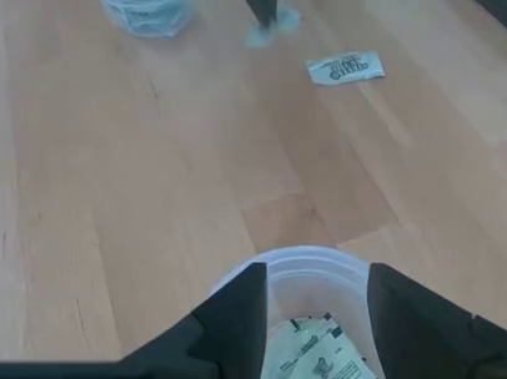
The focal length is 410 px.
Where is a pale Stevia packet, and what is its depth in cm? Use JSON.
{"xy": [349, 67], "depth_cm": 34.1}
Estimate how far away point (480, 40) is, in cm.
35.5
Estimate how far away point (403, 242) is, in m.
0.256
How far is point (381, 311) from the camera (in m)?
0.093
